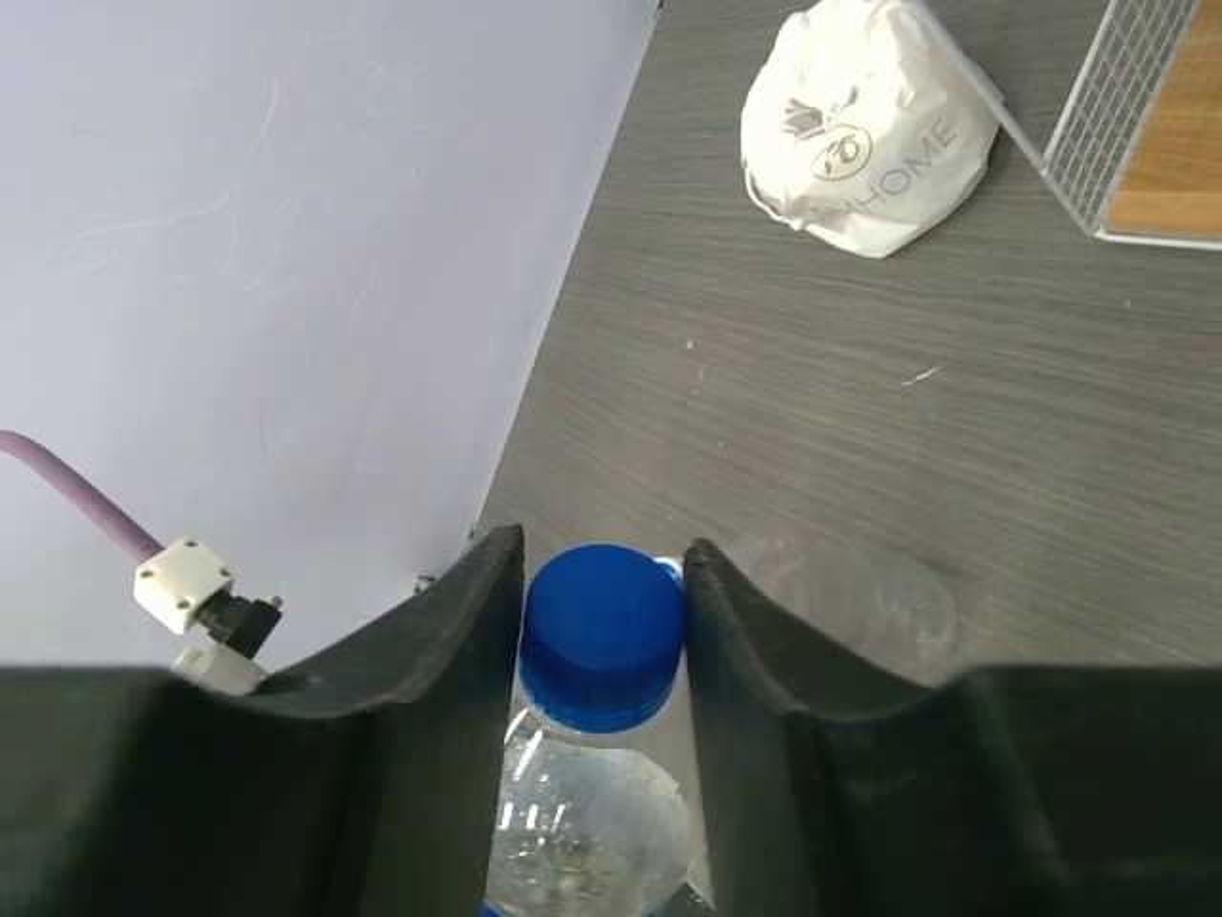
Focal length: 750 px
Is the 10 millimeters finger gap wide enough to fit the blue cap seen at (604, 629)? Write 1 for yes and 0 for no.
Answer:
0
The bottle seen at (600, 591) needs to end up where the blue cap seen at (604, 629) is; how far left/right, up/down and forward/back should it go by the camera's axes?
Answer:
right: 1 millimeter, then down: 6 millimeters, then back: 4 millimeters
